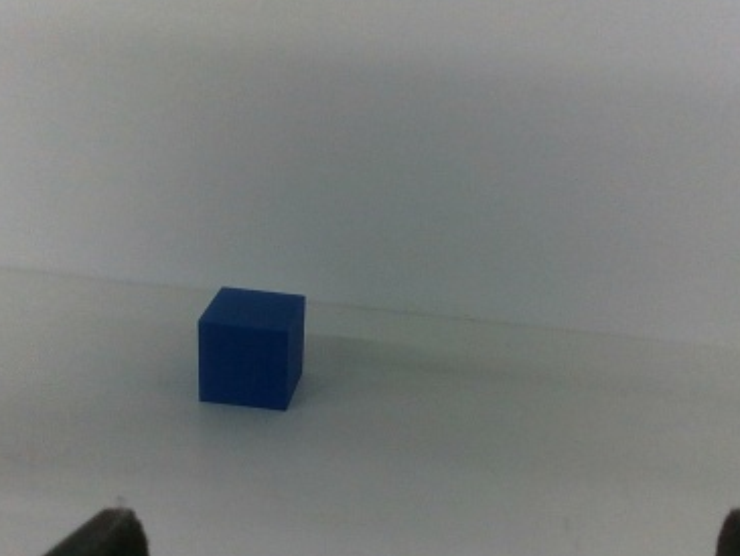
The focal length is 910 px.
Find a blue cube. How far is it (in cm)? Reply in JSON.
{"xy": [252, 350], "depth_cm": 50.0}
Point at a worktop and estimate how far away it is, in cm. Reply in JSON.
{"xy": [546, 500], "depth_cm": 45.7}
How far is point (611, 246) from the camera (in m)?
0.628
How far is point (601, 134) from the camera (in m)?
0.598
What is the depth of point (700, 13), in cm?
56.2
